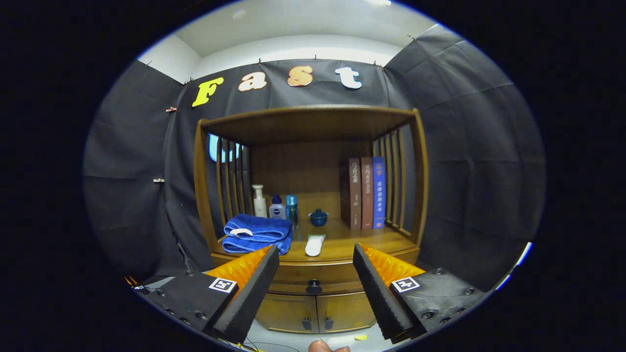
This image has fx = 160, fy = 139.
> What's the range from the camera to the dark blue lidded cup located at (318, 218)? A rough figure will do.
about 55 centimeters
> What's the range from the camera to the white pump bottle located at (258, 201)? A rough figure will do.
about 53 centimeters
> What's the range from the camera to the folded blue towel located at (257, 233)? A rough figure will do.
about 37 centimeters
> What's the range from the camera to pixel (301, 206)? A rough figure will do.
about 67 centimeters
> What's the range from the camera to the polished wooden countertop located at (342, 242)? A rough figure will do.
about 42 centimeters
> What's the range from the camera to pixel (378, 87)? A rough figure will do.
about 104 centimeters
